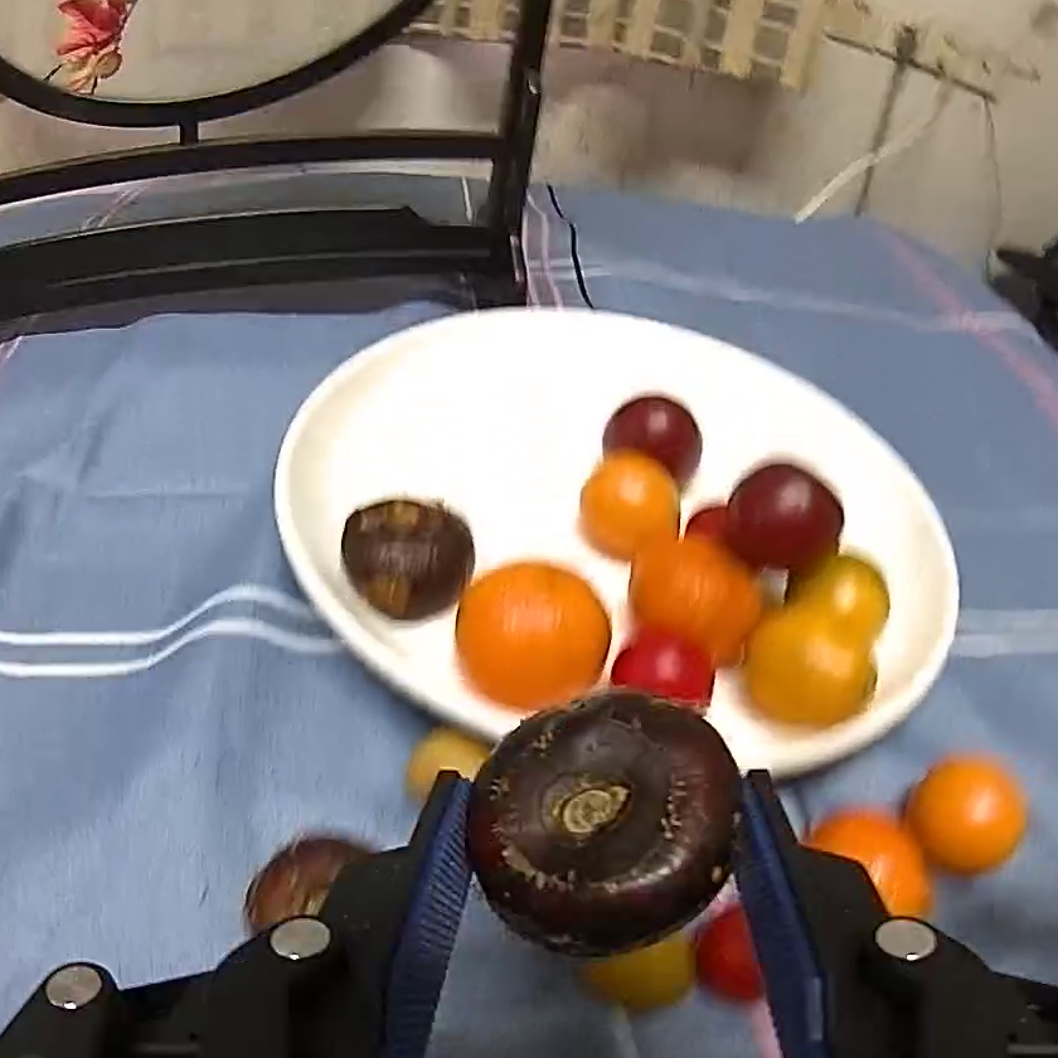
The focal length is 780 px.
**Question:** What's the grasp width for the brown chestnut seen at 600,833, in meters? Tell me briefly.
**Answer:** It measures about 0.041 metres.

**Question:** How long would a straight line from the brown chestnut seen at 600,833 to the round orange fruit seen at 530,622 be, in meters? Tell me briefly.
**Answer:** About 0.110 metres.

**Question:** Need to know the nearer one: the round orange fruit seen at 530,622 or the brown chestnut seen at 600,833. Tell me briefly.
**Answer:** I'd say the brown chestnut.

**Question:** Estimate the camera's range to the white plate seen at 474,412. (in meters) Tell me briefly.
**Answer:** Somewhere near 0.327 metres.

